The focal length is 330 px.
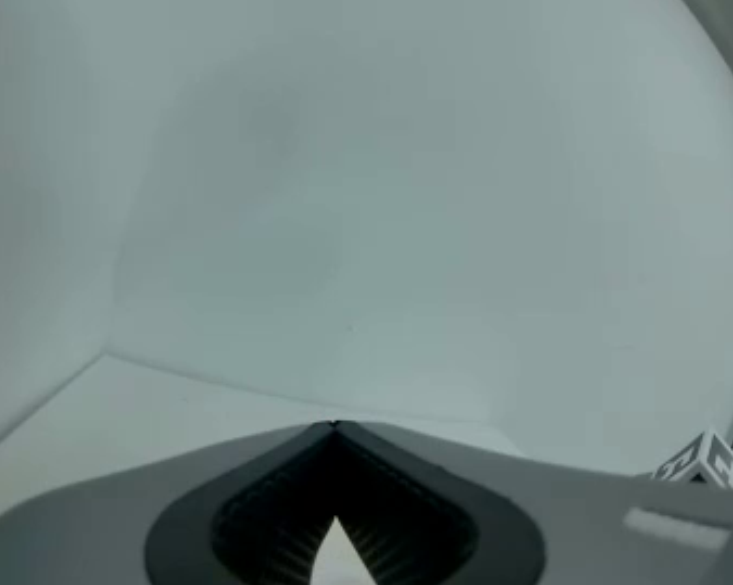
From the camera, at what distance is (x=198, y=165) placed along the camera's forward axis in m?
0.459

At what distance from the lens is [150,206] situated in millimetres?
448

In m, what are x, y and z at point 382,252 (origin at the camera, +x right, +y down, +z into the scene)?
(0.029, -0.070, 0.568)

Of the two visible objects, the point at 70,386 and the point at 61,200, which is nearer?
the point at 61,200

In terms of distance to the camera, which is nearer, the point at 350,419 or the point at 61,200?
the point at 61,200

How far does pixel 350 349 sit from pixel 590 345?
0.636 metres

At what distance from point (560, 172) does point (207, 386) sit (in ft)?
2.724

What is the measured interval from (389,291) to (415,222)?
0.133 m

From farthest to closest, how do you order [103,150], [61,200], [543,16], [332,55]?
1. [543,16]
2. [332,55]
3. [103,150]
4. [61,200]

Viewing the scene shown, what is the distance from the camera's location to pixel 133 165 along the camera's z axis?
408 millimetres

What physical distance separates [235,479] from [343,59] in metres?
0.618

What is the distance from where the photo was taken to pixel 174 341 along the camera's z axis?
0.493m

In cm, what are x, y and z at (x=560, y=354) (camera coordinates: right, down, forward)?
(46.8, 15.3, 73.3)

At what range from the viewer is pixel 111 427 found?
0.319 meters

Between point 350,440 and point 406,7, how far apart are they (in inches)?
28.58

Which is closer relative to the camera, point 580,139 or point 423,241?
point 423,241

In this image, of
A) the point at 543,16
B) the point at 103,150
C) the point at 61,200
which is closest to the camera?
the point at 61,200

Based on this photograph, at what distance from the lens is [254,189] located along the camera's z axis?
1.611 feet

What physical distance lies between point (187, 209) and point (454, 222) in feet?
1.537

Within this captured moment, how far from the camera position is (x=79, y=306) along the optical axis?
14.16 inches

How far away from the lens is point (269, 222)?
507 millimetres

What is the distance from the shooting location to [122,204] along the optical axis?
1.354ft

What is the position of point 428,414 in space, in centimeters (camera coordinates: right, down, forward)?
(12.7, 25.1, 65.1)
